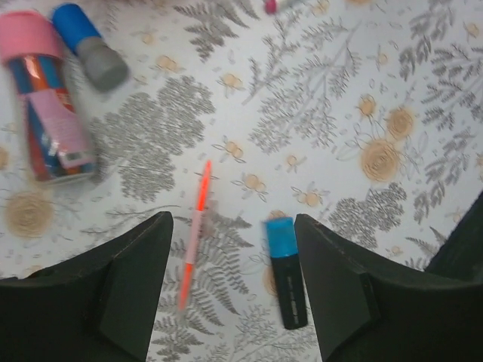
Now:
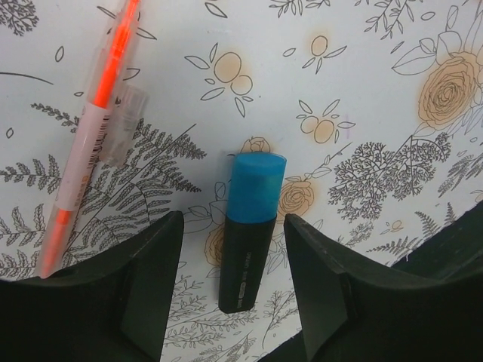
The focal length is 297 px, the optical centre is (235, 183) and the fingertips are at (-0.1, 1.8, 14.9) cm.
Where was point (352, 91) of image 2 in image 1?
[319, 176]
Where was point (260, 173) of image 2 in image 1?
[282, 225]
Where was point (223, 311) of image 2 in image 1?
[287, 328]
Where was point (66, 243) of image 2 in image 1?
[190, 286]
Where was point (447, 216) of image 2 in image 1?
[437, 237]
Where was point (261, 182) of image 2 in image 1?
[284, 230]
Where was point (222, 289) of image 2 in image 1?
[281, 310]
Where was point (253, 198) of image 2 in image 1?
[282, 240]
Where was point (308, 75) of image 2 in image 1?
[291, 175]
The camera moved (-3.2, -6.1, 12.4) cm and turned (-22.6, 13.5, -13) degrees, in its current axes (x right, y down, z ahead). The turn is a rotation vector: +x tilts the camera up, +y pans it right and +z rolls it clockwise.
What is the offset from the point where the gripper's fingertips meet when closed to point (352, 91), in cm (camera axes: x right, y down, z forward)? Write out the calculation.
In image 1: (319, 176)
Lens distortion: small
Corrected for the turn = (319, 176) rotated by (22.6, -13.5, 13) degrees = (263, 67)
Disparity in x = 263 − 352 = -89 px
Pixels from centre = 263 − 235 = 28 px
Depth = (focal length × move right − pixels from centre × move ahead) / disparity = (297 × (-3.2) − 28 × 12.4) / (-89) = (-950.4 − 347.2) / (-89) = -1297.6 / (-89) = 14.6 cm
Right of the camera = (x − centre x) × depth / focal length = (352 − 235) × 14.6 / 297 = 5.8 cm
Down from the camera = (y − centre y) × depth / focal length = (91 − 183) × 14.6 / 297 = -4.5 cm
Offset = (right, down, depth) − fingertips = (5.8, -4.5, 14.6) − (-0.1, 1.8, 14.9) = (5.9, -6.3, -0.3) cm
Between the fingers? no
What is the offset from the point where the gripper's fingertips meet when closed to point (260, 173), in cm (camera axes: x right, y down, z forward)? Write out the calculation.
In image 1: (282, 225)
Lens distortion: small
Corrected for the turn = (282, 225) rotated by (22.6, -13.5, 13) degrees = (214, 108)
Disparity in y = 108 − 173 = -65 px
Pixels from centre = 108 − 183 = -75 px
Depth = (focal length × move down − pixels from centre × move ahead) / disparity = (297 × (-6.1) − (-75) × 12.4) / (-65) = (-1811.7 − (-930)) / (-65) = -881.7 / (-65) = 13.6 cm
Right of the camera = (x − centre x) × depth / focal length = (260 − 235) × 13.6 / 297 = 1.1 cm
Down from the camera = (y − centre y) × depth / focal length = (173 − 183) × 13.6 / 297 = -0.5 cm
Offset = (right, down, depth) − fingertips = (1.1, -0.5, 13.6) − (-0.1, 1.8, 14.9) = (1.2, -2.3, -1.3) cm
Between the fingers? no
